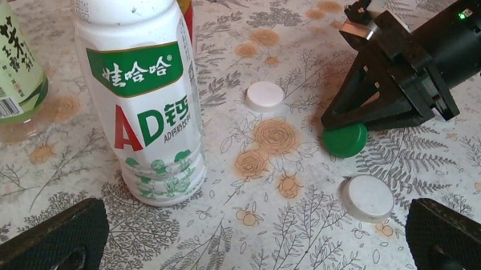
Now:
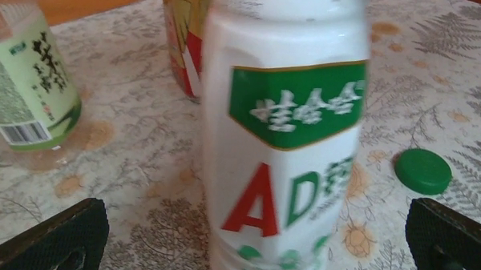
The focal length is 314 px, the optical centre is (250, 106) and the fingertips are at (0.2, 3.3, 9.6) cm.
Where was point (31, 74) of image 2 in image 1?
[1, 56]
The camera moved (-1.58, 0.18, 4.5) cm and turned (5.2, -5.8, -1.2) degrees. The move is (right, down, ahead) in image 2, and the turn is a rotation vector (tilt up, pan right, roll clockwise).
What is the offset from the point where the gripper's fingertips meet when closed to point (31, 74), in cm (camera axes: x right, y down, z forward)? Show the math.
Same point in image 1: (1, 56)
Lens distortion: small, but the point shifts too little to triangulate reliably
Estimated depth ≈ 20.4 cm
Right of the camera ≈ -14.4 cm
Down from the camera ≈ -2.1 cm
From the fingertips = (right, down, depth) − fingertips = (-14.4, -2.1, 20.4) − (0.2, 3.3, 9.6) = (-14.6, -5.4, 10.8) cm
Between the fingers? no
